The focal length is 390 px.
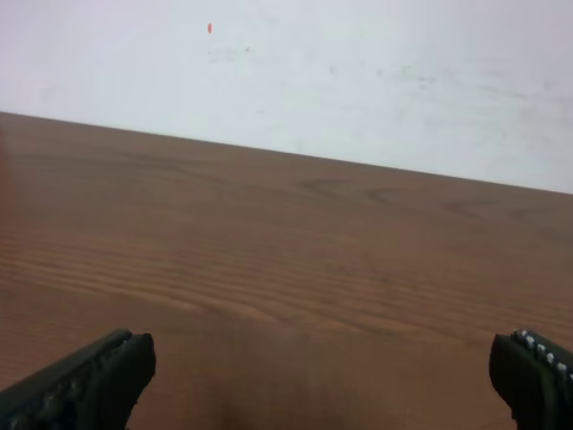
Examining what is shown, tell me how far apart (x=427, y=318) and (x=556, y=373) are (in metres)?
0.276

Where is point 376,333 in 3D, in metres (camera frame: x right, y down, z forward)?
(0.075, 0.098, 0.315)

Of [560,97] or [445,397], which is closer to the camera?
[445,397]

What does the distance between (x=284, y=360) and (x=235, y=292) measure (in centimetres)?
8.2

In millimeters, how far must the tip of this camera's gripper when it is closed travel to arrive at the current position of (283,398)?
191

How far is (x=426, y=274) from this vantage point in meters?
0.385

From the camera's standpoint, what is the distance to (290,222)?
44.7 centimetres

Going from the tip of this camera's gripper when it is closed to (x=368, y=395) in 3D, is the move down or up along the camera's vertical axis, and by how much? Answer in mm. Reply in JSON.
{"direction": "down", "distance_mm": 93}

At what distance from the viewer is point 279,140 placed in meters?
0.609

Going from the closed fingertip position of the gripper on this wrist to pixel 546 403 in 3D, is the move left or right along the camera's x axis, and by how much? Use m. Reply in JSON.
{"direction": "right", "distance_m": 0.046}

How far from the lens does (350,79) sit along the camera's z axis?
1.800 ft

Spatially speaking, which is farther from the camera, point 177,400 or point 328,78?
point 328,78

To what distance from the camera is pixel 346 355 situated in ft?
0.968

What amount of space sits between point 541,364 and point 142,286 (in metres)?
0.322

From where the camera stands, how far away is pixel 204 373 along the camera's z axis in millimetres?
277

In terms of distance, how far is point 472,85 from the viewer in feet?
1.732

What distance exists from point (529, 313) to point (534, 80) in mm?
350

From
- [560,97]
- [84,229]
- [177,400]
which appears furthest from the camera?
[560,97]

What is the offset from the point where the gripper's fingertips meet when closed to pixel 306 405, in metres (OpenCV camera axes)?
(0.005, 0.094, 0.165)

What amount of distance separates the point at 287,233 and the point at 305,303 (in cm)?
10.7

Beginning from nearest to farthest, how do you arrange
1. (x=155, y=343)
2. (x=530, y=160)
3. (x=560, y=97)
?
(x=155, y=343)
(x=560, y=97)
(x=530, y=160)

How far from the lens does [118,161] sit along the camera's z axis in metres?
0.539

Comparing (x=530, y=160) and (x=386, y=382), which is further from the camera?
(x=530, y=160)

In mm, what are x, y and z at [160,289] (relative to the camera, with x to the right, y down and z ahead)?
(-107, 64, 344)

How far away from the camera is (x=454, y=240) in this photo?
441 millimetres

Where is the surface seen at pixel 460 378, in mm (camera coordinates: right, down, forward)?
(132, 124, 282)

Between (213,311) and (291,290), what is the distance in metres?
0.071
